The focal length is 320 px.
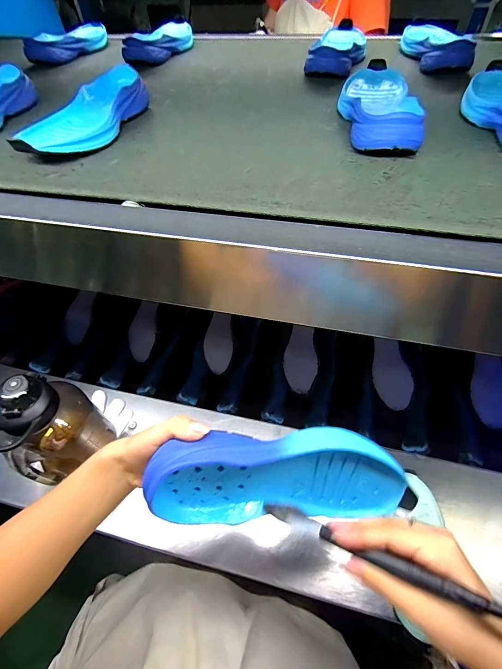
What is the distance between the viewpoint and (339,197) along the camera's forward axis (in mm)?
329

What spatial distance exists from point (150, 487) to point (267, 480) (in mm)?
106

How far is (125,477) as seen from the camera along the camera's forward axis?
0.314 metres

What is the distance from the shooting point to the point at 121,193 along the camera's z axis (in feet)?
1.163

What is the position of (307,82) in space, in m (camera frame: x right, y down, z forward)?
(0.096, -0.427, 0.546)

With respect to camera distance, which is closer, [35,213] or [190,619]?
[35,213]

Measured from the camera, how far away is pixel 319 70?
0.539 metres

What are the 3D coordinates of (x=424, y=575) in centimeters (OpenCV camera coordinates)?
(11.9, 16.5, 22.1)

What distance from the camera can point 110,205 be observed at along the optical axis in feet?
1.134

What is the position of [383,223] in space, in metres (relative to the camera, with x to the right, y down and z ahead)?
(0.123, -0.103, 0.300)

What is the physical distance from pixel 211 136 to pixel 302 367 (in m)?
0.458

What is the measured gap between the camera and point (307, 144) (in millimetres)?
412

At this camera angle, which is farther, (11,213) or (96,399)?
(96,399)

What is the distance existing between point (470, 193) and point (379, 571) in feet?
1.156

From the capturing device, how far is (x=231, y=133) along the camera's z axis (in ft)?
1.440

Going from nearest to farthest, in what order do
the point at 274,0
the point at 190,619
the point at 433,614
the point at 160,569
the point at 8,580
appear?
the point at 433,614, the point at 8,580, the point at 190,619, the point at 160,569, the point at 274,0

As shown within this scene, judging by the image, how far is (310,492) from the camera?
31.9cm

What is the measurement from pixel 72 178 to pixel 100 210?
0.294 ft

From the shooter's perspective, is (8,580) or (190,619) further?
(190,619)

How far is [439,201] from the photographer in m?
0.316

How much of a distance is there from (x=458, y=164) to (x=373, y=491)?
0.365 metres

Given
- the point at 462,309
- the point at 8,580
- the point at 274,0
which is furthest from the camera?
the point at 274,0

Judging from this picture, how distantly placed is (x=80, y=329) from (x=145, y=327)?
0.579 ft
